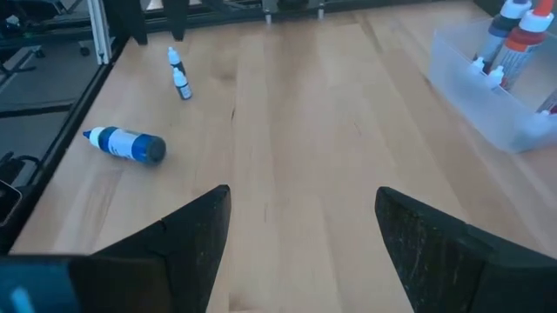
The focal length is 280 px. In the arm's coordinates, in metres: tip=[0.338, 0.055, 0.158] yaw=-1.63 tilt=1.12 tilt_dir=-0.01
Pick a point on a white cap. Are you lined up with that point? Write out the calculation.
White cap: pixel (509, 13)
Spot straight below the gripper: below the image
Error right in the image ≈ 0.276 m
Error up in the image ≈ 0.310 m
Image right, in the arm's axes = (cos(yaw), sin(yaw)) = (cos(-1.63), sin(-1.63)) = (-0.059, -0.998)
Image up, in the arm's axes = (-sin(yaw), cos(yaw)) = (0.998, -0.059)
Move = error right × image right + error up × image up = 0.276 × (-0.059, -0.998) + 0.310 × (0.998, -0.059) = (0.293, -0.294) m
Target = tip + move = (0.338, 0.055) + (0.293, -0.294) = (0.631, -0.239) m
Distance to move = √(0.293² + (-0.294)²) = 0.415 m
Lined up (within 0.02 m)? 0.415 ≥ 0.02, so no
